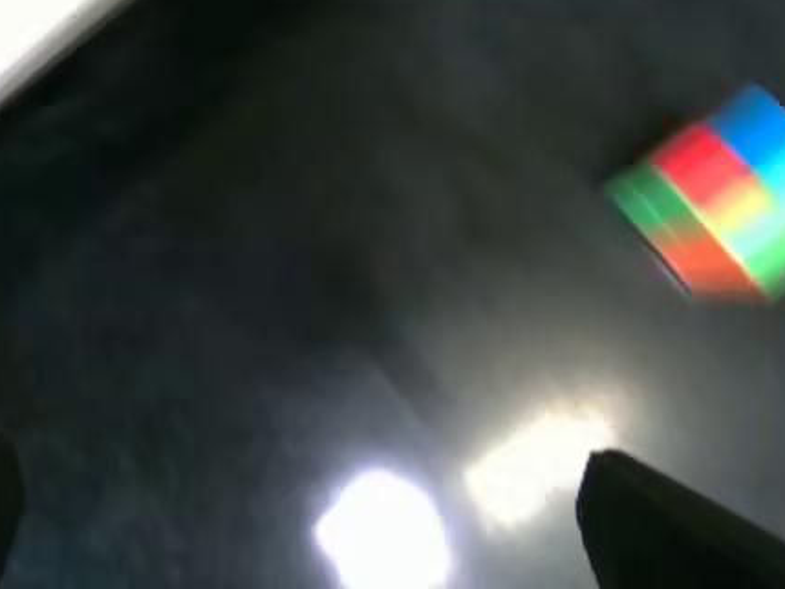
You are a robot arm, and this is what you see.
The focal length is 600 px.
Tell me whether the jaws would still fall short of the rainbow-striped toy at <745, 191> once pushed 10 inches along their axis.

no

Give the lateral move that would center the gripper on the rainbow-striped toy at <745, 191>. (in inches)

right 6.3 inches

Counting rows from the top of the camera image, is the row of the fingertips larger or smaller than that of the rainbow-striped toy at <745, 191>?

larger

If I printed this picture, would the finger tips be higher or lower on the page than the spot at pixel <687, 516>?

higher

